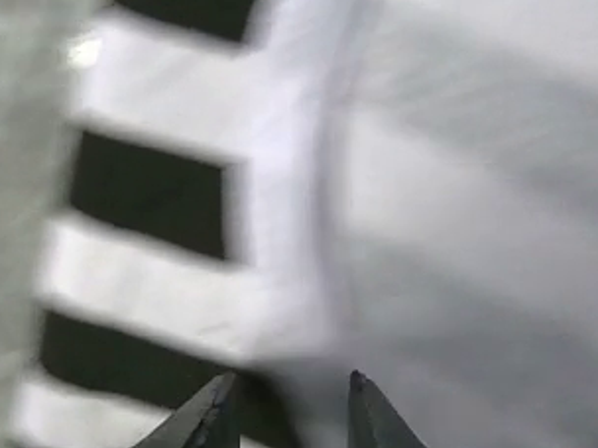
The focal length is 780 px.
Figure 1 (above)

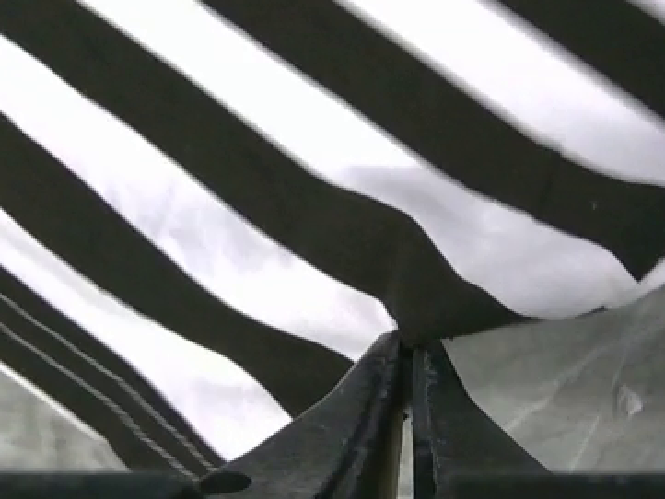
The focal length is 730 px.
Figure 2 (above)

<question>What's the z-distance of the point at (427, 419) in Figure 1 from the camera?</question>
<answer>14.8 centimetres.</answer>
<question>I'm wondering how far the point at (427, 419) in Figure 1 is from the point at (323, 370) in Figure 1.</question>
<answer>2.3 centimetres.</answer>
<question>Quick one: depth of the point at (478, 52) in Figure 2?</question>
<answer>16.4 centimetres.</answer>
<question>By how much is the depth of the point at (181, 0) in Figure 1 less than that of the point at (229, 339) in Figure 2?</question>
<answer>5.8 centimetres.</answer>
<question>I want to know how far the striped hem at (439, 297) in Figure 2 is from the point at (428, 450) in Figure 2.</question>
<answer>9.5 centimetres.</answer>
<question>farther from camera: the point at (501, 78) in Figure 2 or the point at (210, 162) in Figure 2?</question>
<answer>The point at (210, 162) in Figure 2.</answer>
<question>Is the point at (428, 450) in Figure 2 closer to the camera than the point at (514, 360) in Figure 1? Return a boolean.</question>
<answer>True</answer>
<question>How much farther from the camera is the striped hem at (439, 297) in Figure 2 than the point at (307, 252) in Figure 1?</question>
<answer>3.4 centimetres.</answer>
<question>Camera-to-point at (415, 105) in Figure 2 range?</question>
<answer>17.1 centimetres.</answer>
